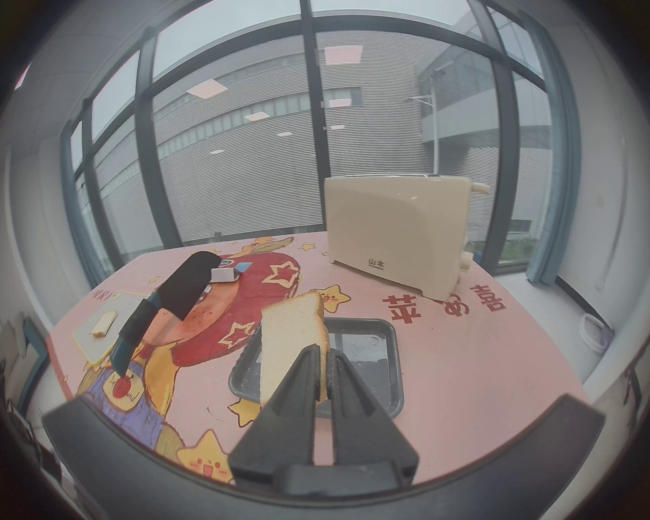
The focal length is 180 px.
camera range gap pixel (220, 211) over pixel (313, 338) ... 1.172 m
viewer distance to the dark metal tray at pixel (378, 366) ... 0.153 m
pixel (180, 252) distance from the dark metal tray at pixel (378, 366) ... 0.719 m
camera-to-pixel (214, 350) distance ... 0.185 m
farther of pixel (277, 150) and pixel (187, 253) ... pixel (277, 150)
pixel (187, 255) distance from viewpoint ... 0.505 m
Euclidean distance pixel (313, 338) to pixel (214, 350) ... 0.170 m
pixel (180, 252) depth estimate ... 0.545 m
